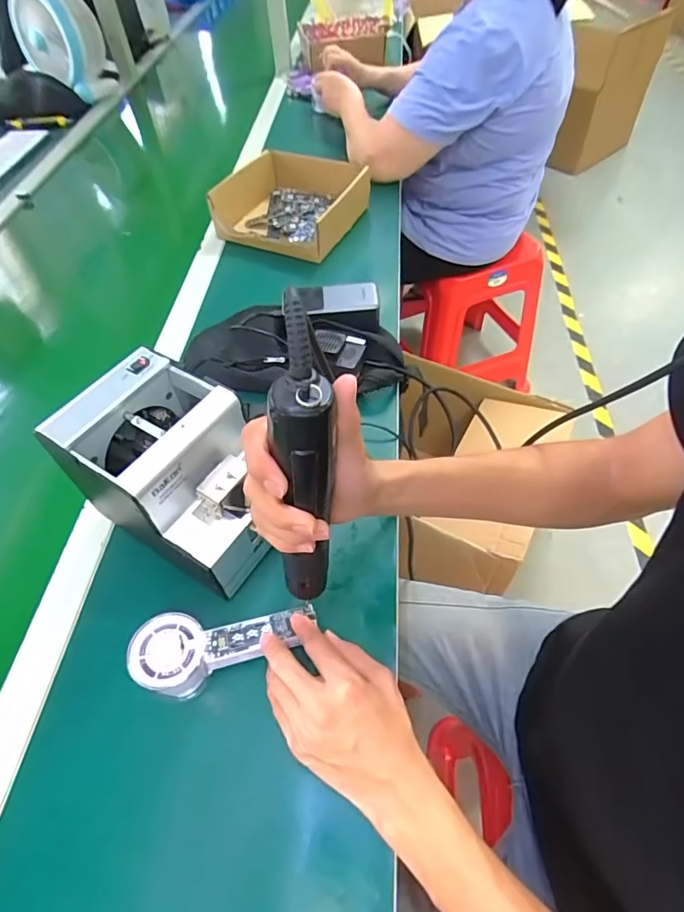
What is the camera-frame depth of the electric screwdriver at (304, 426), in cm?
30.4
